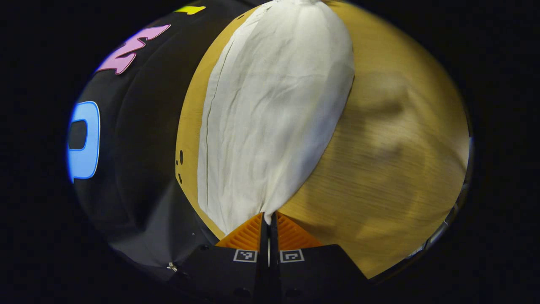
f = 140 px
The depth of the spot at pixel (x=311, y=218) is 0.102 m.
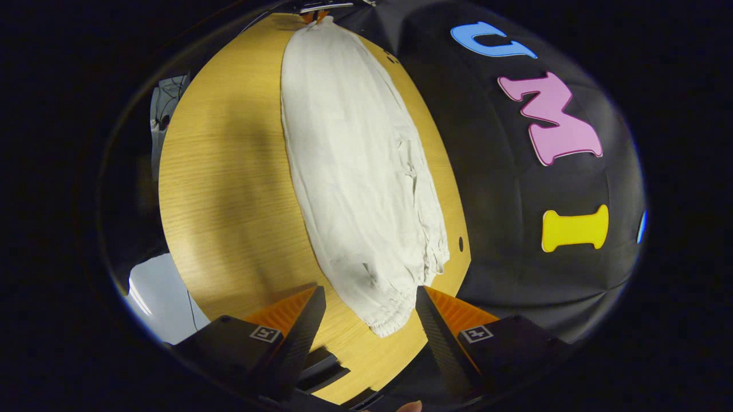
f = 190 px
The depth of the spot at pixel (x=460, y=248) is 0.514 m.
